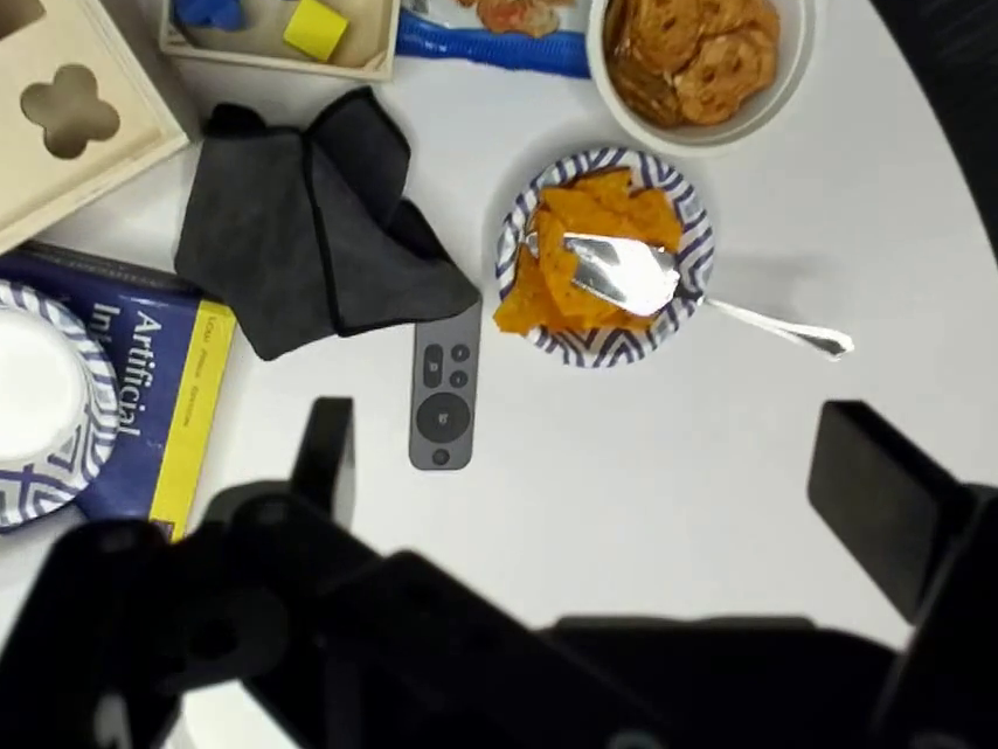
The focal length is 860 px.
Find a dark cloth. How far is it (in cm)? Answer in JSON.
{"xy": [288, 241], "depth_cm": 52.5}
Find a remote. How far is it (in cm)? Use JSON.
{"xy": [442, 400], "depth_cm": 61.3}
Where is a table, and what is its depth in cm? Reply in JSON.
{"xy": [632, 434], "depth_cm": 64.7}
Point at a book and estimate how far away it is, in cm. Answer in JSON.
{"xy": [196, 409], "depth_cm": 55.2}
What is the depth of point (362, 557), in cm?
9.9
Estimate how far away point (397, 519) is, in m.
0.641
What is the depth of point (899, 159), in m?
0.615
